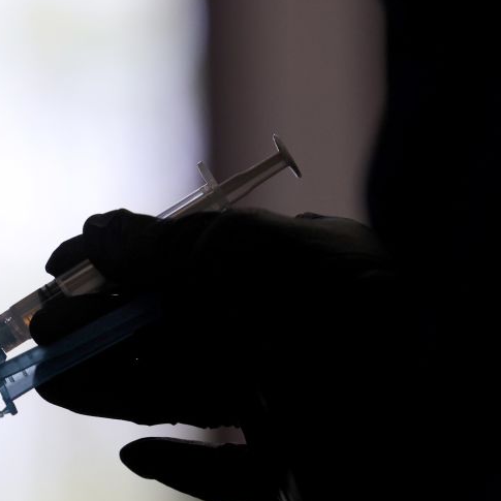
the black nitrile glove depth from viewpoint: 23 centimetres.
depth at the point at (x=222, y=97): 35 centimetres.
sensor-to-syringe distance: 26 centimetres.
